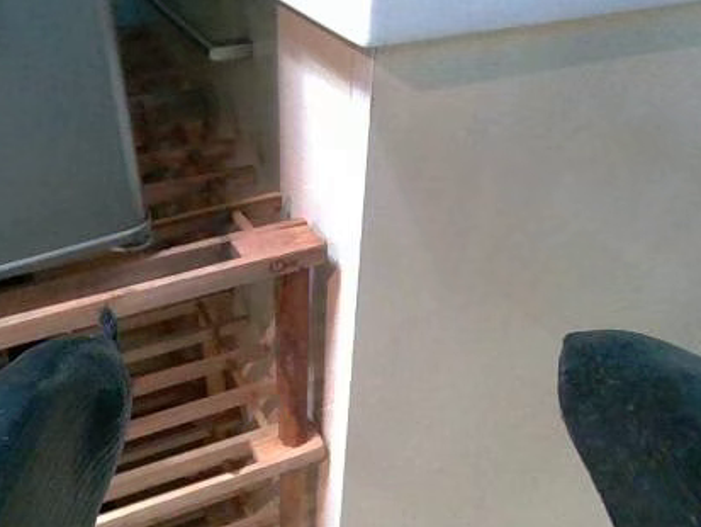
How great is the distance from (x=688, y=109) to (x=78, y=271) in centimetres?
38.6

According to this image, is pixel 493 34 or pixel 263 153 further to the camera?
pixel 263 153

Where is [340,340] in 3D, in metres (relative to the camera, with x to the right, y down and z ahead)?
(-0.008, 0.051, 0.455)

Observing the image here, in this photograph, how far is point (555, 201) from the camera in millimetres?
454

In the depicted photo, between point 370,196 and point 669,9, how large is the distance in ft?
0.61

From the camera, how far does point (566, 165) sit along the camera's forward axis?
0.44 meters

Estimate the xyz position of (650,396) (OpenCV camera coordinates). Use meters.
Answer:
(0.034, 0.015, 0.082)

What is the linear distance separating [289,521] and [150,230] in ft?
1.07

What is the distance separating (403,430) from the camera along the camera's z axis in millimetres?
537

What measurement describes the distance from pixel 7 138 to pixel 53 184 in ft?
0.11

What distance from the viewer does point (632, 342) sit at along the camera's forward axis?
9.3cm

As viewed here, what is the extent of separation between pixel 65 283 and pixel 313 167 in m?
0.16

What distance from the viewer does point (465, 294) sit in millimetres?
469

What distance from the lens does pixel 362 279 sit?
0.42 meters

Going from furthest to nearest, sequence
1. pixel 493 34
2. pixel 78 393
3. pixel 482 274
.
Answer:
pixel 482 274, pixel 493 34, pixel 78 393

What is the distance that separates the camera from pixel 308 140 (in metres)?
0.41

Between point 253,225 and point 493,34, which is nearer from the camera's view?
point 493,34

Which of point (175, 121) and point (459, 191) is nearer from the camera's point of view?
point (459, 191)

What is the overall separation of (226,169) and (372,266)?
0.17 meters

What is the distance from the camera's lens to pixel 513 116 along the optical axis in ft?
1.29

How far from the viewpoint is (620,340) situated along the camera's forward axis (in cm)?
9.4

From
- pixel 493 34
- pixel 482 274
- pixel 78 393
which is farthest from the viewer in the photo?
pixel 482 274

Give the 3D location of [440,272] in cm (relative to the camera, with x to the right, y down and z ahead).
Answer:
(5.5, 0.6, 44.6)
